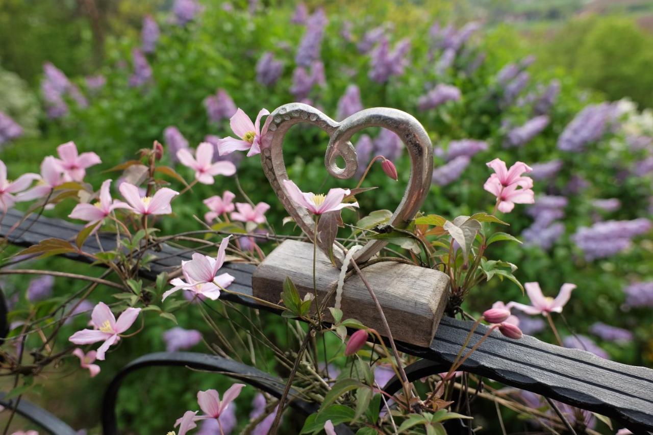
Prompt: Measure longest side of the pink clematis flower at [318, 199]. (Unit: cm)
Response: About 5.0 cm

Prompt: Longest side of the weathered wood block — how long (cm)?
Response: About 13.7 cm

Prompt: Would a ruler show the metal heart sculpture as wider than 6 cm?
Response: Yep

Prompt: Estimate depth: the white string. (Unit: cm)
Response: About 40.4 cm

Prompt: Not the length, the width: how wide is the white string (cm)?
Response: About 0.4 cm

